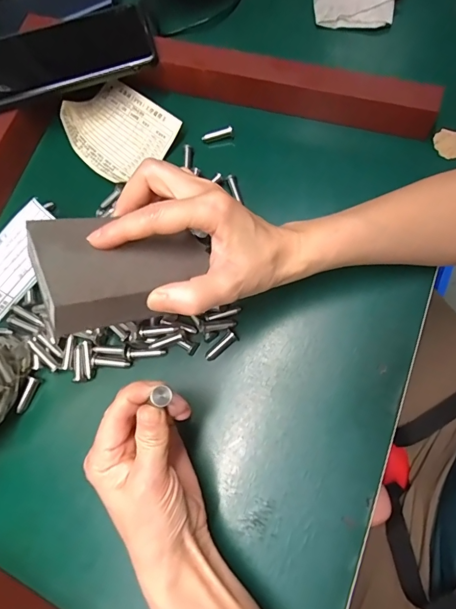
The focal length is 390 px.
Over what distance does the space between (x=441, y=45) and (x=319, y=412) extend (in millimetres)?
384

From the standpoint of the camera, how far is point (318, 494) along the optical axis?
0.932ft

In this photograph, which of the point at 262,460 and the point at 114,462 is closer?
the point at 114,462

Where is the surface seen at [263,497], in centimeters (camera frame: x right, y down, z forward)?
(2.7, 14.2, 29.1)

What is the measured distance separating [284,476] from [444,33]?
0.44 m

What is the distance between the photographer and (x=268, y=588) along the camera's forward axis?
10.68 inches

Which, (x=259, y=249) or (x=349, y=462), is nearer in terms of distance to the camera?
(x=259, y=249)

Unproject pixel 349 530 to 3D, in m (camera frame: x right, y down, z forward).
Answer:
(0.088, 0.161, 0.275)

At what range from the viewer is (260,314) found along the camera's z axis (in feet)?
1.07

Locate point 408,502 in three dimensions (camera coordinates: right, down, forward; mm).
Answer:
(213, 233, 448)

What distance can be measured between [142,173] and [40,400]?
0.21 meters

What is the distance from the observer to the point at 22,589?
0.30m

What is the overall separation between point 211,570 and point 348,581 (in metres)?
0.10

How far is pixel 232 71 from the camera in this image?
34.6 centimetres

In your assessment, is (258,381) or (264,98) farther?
(264,98)

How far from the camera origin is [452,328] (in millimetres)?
499

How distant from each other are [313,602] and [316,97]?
0.39 m

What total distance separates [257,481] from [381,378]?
0.12 meters

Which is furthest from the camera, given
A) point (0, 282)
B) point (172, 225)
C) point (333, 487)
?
point (0, 282)

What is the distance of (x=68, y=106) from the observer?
1.244ft

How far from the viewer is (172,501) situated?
0.782ft

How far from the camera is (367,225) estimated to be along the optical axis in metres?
0.27

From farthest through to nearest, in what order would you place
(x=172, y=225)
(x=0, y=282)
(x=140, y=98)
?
(x=140, y=98) > (x=0, y=282) > (x=172, y=225)
